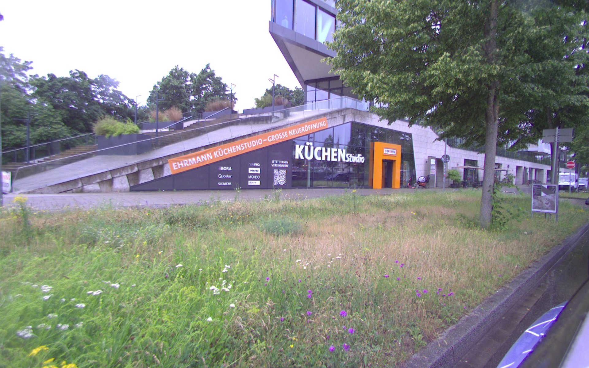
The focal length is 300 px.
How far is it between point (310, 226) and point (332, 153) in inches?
665

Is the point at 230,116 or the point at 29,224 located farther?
the point at 230,116

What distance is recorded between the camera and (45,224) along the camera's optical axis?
533 cm

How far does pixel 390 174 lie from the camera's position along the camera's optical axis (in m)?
29.3

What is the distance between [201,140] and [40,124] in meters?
24.6

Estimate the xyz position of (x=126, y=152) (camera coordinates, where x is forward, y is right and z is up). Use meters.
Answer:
(17.86, -9.64, 1.58)

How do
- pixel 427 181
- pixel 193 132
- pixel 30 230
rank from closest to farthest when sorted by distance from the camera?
pixel 30 230 < pixel 193 132 < pixel 427 181

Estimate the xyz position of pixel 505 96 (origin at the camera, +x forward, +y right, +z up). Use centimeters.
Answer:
(744, 524, 197)

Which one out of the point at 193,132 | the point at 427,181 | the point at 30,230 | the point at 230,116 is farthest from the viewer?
the point at 427,181

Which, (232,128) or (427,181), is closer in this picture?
(232,128)

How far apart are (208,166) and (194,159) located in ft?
2.86

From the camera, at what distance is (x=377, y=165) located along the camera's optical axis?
26.7 m

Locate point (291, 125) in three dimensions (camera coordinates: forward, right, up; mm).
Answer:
(20958, 71, 3665)

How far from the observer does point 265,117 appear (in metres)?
22.8

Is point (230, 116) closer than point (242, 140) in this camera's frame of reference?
No

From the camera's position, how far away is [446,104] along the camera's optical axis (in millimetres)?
8390

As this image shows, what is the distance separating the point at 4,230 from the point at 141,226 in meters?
2.08

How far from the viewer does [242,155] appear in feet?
61.7

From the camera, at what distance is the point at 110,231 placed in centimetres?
460

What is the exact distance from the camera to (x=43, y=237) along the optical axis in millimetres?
4763

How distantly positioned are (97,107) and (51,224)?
38.6 meters

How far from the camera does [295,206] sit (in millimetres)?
9529

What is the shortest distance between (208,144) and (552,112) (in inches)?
690
